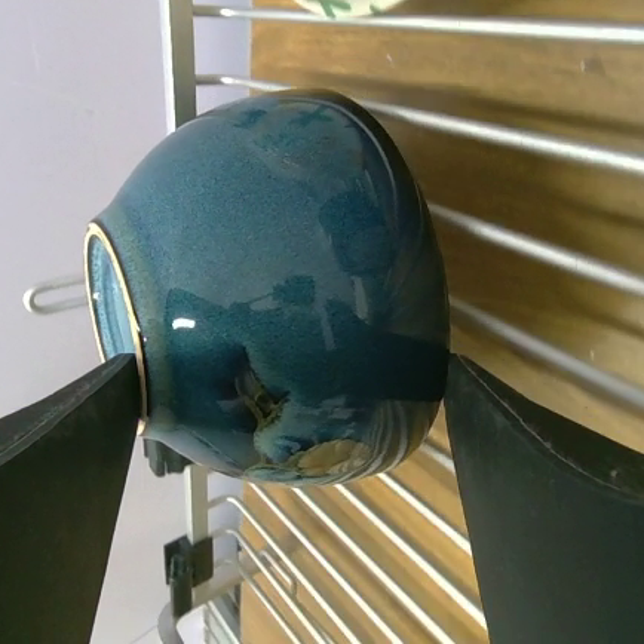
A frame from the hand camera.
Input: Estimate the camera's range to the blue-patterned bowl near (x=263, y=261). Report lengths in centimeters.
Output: about 12.6 centimetres
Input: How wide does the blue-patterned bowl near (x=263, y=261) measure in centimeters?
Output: about 9.3 centimetres
